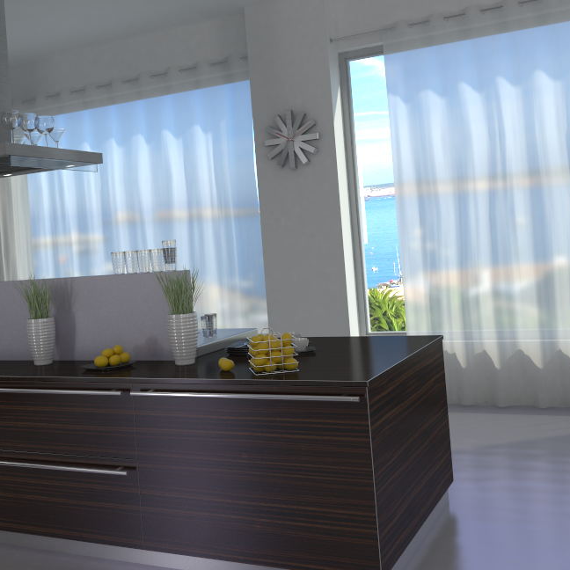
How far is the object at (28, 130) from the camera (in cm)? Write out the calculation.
Edges: (29, 112), (29, 144)
Physical size ≈ 19.8 cm
Size in the image = 144 - 112 = 32 px
Focal length ≈ 780 px
Depth = focal length × physical size / size in the image = 780 × 19.8 / 32 = 482.6 cm
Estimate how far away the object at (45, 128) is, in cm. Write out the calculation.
Edges: (46, 115), (46, 146)
Physical size ≈ 20.1 cm
Size in the image = 146 - 115 = 31 px
Depth = focal length × physical size / size in the image = 780 × 20.1 / 31 = 505.7 cm
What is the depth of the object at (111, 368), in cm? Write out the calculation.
Edges: (81, 368), (133, 366)
Physical size ≈ 25.7 cm
Size in the image = √((133 - 81)² + (368 - 366)²) = 52 px
Depth = focal length × physical size / size in the image = 780 × 25.7 / 52 = 385.5 cm
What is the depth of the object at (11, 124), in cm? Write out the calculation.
Edges: (10, 110), (12, 142)
Physical size ≈ 19.5 cm
Size in the image = √((12 - 10)² + (142 - 110)²) = 32 px
Depth = focal length × physical size / size in the image = 780 × 19.5 / 32 = 475.3 cm
